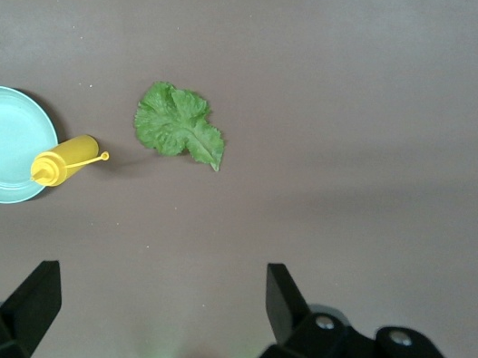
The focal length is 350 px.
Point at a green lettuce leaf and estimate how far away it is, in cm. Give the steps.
Position in the image: (172, 124)
Edge pixels: (136, 110), (221, 135)
Size in pixels = √((221 − 136)² + (135 − 110)²) = 89 px
Real size ≈ 14.3 cm
Distance = focal length × real size ÷ size in pixels = 350 × 14.3 ÷ 89 = 56.2 cm
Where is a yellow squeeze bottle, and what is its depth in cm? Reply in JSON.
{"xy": [57, 164], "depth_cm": 44.5}
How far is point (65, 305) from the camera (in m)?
0.66
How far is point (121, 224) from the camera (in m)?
0.62
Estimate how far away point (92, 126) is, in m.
0.58
